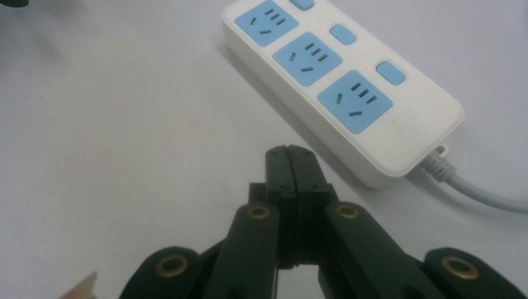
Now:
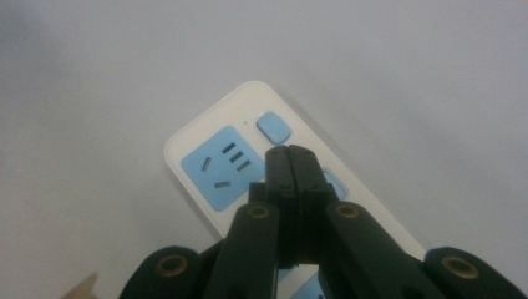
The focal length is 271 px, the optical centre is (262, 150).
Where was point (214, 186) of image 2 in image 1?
[261, 33]
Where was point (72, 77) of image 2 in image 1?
out of view
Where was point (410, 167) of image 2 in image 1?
[407, 45]
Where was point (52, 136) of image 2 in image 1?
[131, 26]
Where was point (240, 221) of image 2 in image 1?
on the gripper
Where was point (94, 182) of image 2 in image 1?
[163, 54]
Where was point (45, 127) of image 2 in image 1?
[126, 21]
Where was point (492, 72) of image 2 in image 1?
out of view
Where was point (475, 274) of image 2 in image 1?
on the gripper
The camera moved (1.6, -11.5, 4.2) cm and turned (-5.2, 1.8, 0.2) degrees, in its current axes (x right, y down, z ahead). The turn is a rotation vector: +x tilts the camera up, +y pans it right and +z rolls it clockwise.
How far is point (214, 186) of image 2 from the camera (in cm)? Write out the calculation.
Same point in image 1: (261, 33)
Lens distortion: small
Without the rotation = (261, 33) rotated by (5.2, -1.8, -0.2) degrees = (252, 2)
Disparity in y = 2 - 186 = -184 px
Pixels from centre = 2 - 150 = -148 px
Depth = (focal length · move down - pixels from centre · move ahead) / disparity = (271 · (-11.5) - (-148) · 4.2) / (-184) = (-3116.5 - (-621.6)) / (-184) = -2494.9 / (-184) = 13.6 cm
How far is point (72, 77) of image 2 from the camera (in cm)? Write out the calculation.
Same point in image 1: out of view, so can't triangulate
Estimated depth ≈ 18.3 cm
